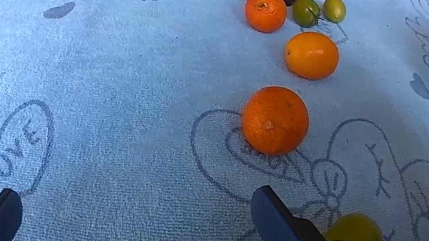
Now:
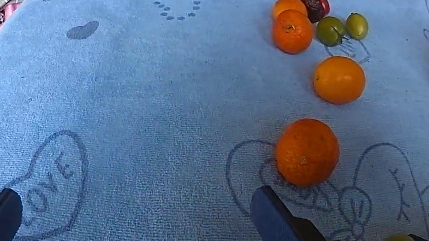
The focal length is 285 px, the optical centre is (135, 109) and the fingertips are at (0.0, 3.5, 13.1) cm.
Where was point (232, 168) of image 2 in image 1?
[197, 136]
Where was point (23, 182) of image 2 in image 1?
out of view
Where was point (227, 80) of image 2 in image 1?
[196, 54]
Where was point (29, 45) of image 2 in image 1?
[7, 25]
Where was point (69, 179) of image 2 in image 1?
[35, 145]
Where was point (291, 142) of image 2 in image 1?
[256, 107]
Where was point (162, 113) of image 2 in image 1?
[129, 83]
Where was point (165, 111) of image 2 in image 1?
[132, 81]
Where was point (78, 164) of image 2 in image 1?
[44, 131]
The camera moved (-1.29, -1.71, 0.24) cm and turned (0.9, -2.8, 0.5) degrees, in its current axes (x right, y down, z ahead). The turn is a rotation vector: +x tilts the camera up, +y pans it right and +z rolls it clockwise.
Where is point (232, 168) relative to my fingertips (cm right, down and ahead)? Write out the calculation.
Match in image 1: (197, 136)
Lens distortion: too large to triangulate
Estimated depth ≈ 15.6 cm
Right of the camera ≈ 5.6 cm
Down from the camera ≈ 3.5 cm
From the fingertips = (right, down, depth) - fingertips = (5.6, 3.5, 15.6) - (0.0, 3.5, 13.1) = (5.6, 0.0, 2.5) cm
Would the fingertips close on that exact spot? no
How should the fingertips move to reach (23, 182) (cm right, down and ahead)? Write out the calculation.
Match in image 1: out of view, so can't triangulate
Estimated depth ≈ 16.1 cm
Right of the camera ≈ -6.9 cm
Down from the camera ≈ 4.5 cm
From the fingertips = (right, down, depth) - fingertips = (-6.9, 4.5, 16.1) - (0.0, 3.5, 13.1) = (-6.9, 1.0, 3.0) cm
Would the fingertips close on that exact spot? no
